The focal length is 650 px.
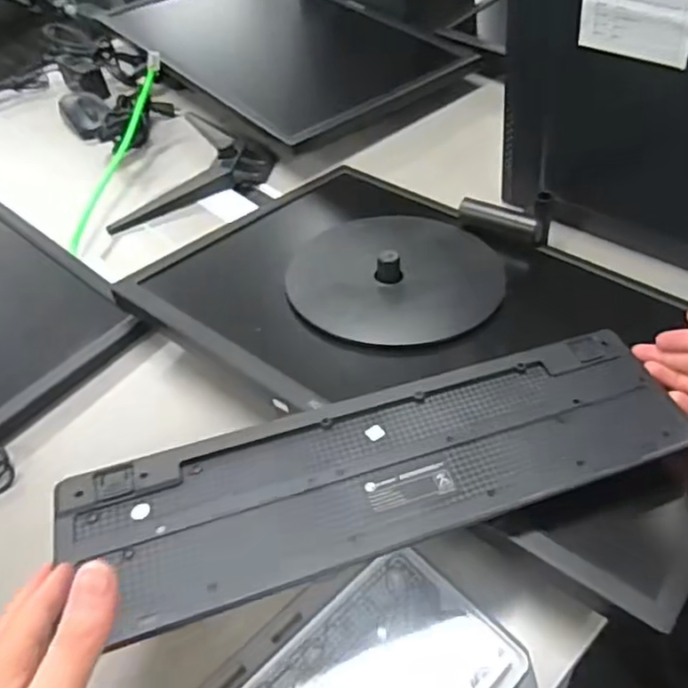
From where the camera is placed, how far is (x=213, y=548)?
1.332ft

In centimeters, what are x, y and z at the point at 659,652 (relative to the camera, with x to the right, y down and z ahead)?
(53.6, 52.5, 103.7)

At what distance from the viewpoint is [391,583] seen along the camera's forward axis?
0.466m

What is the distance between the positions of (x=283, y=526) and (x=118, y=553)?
96 millimetres

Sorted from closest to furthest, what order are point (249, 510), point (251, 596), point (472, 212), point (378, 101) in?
point (251, 596) → point (249, 510) → point (472, 212) → point (378, 101)

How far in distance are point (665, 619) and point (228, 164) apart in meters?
0.711

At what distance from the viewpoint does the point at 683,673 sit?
1.024 meters

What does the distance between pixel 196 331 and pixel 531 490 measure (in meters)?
0.337

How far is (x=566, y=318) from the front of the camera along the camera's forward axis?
23.48 inches

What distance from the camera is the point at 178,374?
0.659m

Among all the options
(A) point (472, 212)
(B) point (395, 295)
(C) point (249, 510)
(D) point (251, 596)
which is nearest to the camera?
(D) point (251, 596)

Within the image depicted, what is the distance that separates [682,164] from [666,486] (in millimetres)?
297

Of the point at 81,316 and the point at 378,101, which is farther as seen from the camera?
the point at 378,101

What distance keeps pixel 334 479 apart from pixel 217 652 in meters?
0.155

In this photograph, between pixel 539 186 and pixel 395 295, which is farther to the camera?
pixel 539 186

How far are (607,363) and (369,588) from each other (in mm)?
249

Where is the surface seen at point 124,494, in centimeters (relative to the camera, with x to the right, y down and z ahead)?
(-13.6, 9.7, 43.8)

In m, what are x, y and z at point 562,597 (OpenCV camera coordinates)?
(0.155, 0.180, 0.442)

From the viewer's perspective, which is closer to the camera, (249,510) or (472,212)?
(249,510)

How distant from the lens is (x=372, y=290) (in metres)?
0.626

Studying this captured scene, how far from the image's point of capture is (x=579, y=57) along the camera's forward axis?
0.583 meters

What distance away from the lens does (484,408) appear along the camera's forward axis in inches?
18.52

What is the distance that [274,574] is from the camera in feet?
1.275
